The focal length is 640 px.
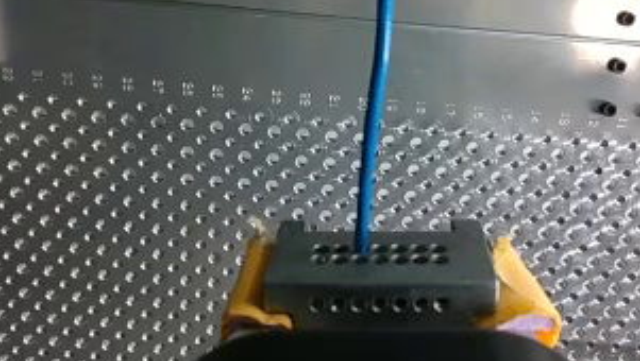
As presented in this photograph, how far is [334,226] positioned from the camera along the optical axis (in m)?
0.469

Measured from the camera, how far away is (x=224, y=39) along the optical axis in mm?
431

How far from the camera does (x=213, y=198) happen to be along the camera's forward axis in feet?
1.533

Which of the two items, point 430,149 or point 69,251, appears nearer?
point 430,149

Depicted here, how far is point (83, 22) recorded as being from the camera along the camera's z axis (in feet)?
1.423

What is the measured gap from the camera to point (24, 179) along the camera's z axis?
0.472 m

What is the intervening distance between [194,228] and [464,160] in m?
0.201

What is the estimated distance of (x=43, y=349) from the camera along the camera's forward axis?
518 millimetres

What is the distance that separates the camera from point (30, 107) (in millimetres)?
455

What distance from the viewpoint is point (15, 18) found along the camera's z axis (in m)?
0.436

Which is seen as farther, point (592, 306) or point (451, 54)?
point (592, 306)

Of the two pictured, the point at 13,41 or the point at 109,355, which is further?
the point at 109,355

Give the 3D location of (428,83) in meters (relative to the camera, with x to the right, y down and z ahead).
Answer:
(0.074, -0.066, 0.430)

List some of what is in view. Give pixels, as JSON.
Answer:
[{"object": "cable", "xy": [375, 90]}]

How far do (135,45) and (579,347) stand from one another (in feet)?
1.294

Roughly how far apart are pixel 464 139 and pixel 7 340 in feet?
1.247

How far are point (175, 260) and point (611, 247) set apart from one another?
0.322 meters

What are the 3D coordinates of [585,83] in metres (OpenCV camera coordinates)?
(0.180, -0.066, 0.423)
